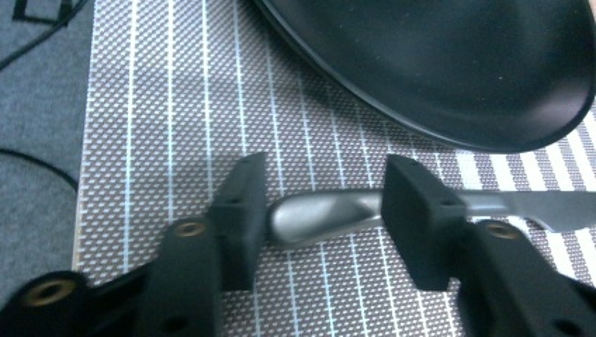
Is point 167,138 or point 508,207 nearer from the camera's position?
point 167,138

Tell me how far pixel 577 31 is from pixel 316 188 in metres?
0.179

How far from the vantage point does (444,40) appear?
15.5cm

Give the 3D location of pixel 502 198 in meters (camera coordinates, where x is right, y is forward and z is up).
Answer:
(0.097, 0.144, -0.014)

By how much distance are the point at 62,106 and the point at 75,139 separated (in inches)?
3.56

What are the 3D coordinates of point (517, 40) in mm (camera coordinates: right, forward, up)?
(126, 173, 74)

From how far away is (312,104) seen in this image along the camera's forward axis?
129mm

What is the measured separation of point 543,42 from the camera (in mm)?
172

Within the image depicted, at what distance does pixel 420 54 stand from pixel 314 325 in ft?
0.419

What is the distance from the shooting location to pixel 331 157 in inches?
4.88

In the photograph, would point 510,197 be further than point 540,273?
Yes

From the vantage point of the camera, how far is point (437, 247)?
7.2 cm

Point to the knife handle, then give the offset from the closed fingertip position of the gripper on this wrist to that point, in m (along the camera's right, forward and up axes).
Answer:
(324, 216), offset (0.000, -0.005, -0.010)

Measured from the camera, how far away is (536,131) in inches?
5.13

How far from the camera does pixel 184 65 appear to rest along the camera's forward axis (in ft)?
0.379

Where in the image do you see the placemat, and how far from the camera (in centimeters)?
[175,106], 11.0 centimeters

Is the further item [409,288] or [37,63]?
[37,63]

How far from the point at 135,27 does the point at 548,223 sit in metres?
0.207

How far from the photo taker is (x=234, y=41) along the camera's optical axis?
125 mm
